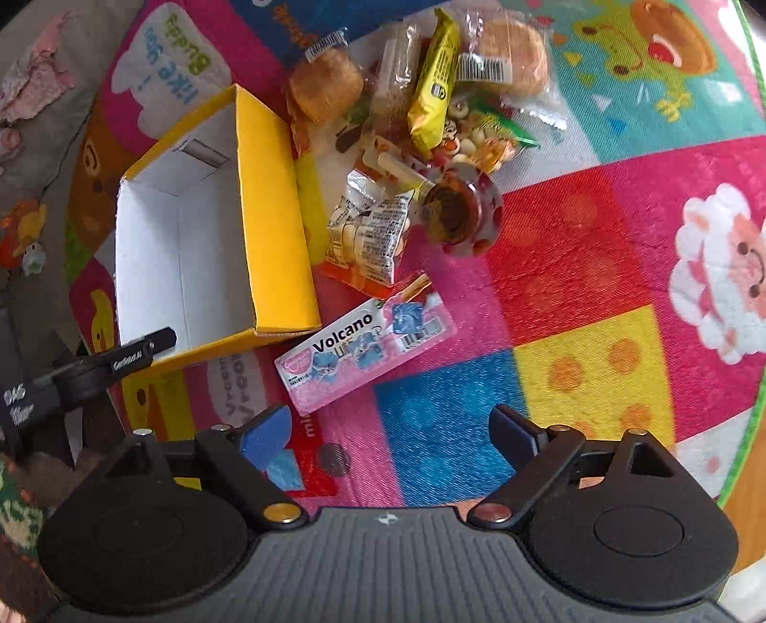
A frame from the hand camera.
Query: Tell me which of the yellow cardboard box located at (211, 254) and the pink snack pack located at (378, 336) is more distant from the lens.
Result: That would be the yellow cardboard box.
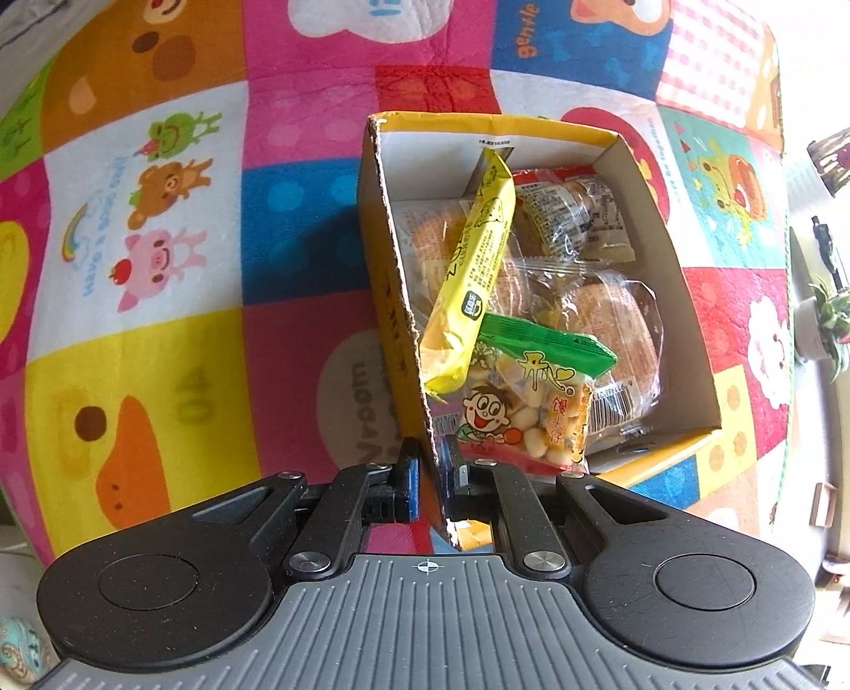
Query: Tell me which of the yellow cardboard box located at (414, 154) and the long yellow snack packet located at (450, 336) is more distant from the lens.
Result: That would be the yellow cardboard box.
